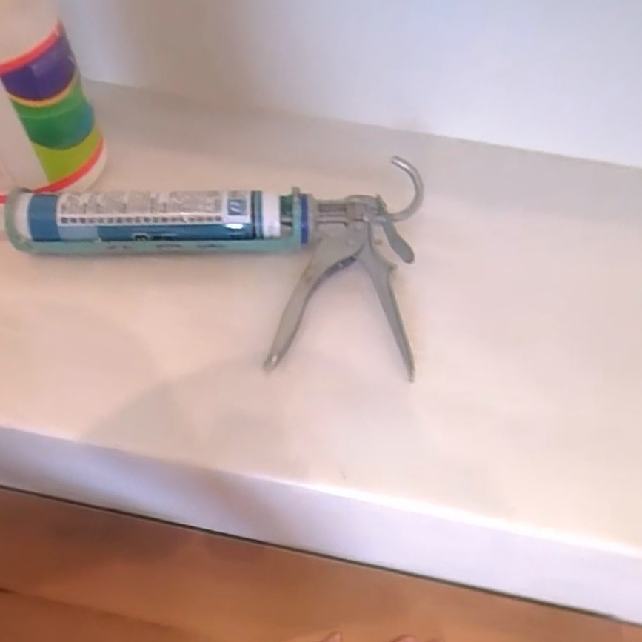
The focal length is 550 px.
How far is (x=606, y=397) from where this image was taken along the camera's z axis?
1.468 feet

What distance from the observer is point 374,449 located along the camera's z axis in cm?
39.2

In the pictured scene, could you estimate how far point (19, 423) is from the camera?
401mm

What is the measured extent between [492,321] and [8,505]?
495 mm

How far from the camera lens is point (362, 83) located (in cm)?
54.9

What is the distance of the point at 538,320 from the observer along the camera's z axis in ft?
1.605

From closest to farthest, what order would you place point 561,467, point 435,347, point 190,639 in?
point 561,467 → point 435,347 → point 190,639

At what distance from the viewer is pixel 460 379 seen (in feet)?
1.433

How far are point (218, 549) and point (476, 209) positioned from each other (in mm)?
413

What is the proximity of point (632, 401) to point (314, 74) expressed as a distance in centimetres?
42.3

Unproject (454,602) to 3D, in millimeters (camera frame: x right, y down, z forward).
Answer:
(124, 261, 514)

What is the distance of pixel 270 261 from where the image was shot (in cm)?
48.7

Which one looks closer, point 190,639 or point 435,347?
point 435,347

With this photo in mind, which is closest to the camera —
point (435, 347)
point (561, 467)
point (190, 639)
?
point (561, 467)

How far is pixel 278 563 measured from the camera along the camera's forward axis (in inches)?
20.81

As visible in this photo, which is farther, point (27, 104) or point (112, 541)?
point (112, 541)

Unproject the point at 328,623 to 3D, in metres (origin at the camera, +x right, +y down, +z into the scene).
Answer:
(0.007, 0.274, 0.504)

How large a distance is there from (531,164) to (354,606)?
482 millimetres

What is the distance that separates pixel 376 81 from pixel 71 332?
0.367 meters

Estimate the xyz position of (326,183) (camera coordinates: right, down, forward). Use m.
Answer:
(0.006, -0.140, 0.555)

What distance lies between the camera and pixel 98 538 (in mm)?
536

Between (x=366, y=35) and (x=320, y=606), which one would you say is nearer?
(x=366, y=35)

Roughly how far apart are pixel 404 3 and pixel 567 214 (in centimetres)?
27.2
